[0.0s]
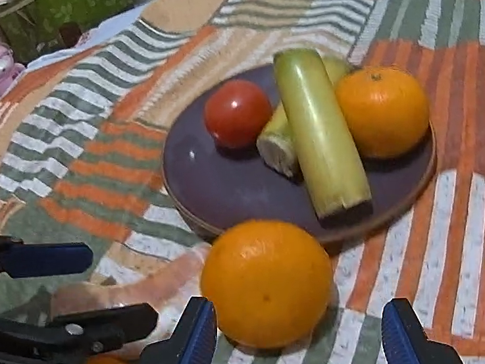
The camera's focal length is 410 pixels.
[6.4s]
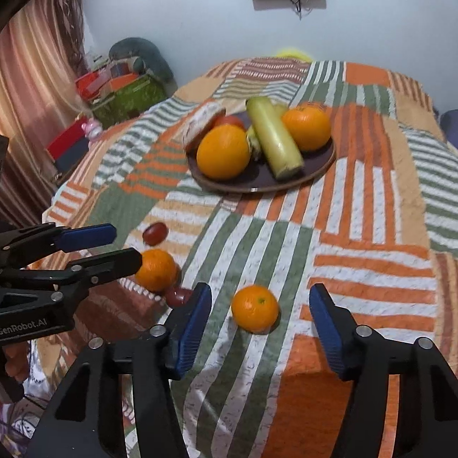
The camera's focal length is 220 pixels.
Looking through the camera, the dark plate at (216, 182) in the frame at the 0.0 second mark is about 277 millimeters away.
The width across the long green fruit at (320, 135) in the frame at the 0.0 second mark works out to 34 millimeters.
